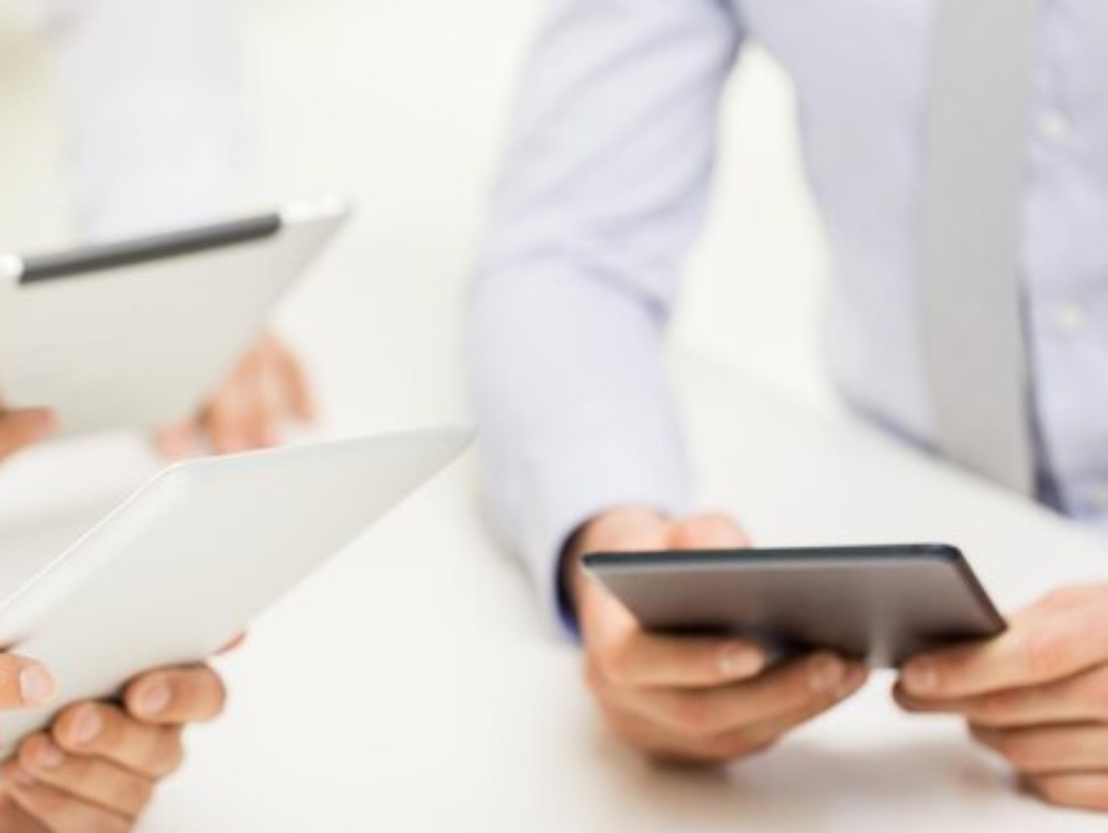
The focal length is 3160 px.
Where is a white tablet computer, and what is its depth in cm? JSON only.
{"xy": [196, 563], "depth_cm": 120.0}
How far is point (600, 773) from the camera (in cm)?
137.1
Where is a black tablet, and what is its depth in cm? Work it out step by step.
Position in the image: (810, 596)
Endpoints: (588, 570), (997, 611)
Apparent size = √((997 - 588)² + (611 - 570)²) = 411 px
Physical size ≈ 16.1 cm
Depth = focal length · physical size / apparent size = 3160 · 16.1 / 411 = 123.8 cm
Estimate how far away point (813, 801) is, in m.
1.336
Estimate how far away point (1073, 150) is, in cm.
149.2
